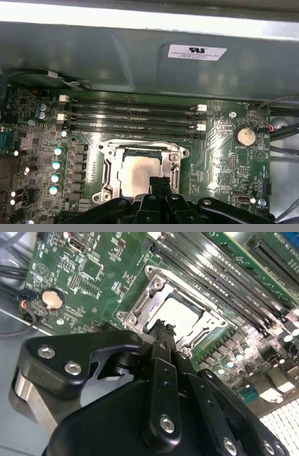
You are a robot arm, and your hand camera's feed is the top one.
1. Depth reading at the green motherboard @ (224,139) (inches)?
About 8.2 inches.
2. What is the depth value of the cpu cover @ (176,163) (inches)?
Looks like 7.9 inches.
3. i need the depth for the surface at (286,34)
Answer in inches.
The depth is 2.5 inches.
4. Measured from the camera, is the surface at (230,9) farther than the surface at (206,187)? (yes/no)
No.
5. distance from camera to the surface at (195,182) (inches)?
The camera is 8.0 inches from the surface at (195,182).
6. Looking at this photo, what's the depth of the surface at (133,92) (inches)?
That's 8.3 inches.
